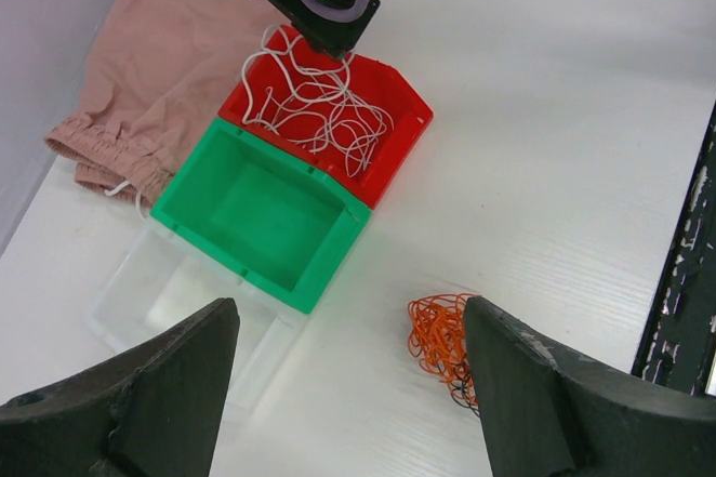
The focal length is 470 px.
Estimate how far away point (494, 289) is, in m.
0.451
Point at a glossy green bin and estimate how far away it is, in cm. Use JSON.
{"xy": [263, 212], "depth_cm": 52.0}
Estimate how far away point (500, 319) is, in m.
0.116
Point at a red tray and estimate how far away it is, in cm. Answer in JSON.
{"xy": [378, 84], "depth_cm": 47.8}
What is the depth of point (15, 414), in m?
0.062
